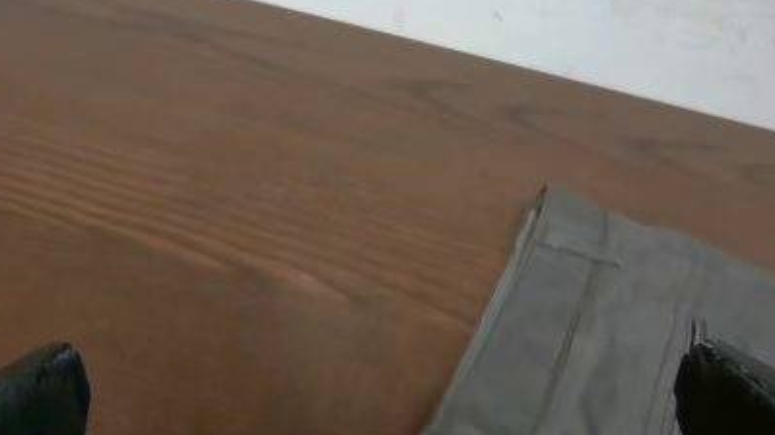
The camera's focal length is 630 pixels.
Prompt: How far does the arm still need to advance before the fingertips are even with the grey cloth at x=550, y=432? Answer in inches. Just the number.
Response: 4.9

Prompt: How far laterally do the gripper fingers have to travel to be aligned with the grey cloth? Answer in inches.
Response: right 2.9

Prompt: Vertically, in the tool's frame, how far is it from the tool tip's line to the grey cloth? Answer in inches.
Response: down 6.3

